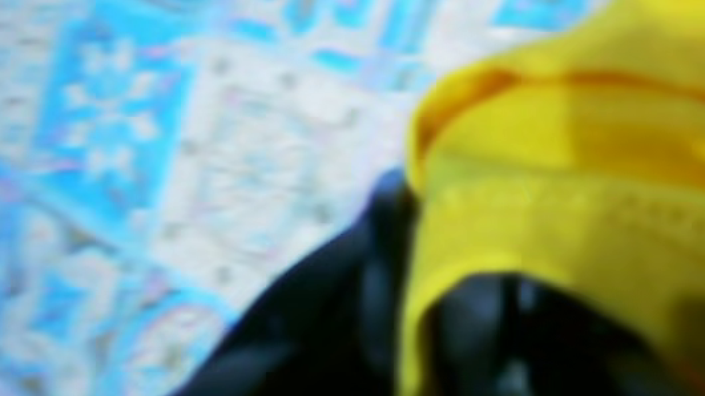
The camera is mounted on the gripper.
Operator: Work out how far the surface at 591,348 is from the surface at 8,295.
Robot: about 322 millimetres
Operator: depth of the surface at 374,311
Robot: about 93 millimetres
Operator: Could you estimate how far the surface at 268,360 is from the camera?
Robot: about 81 millimetres
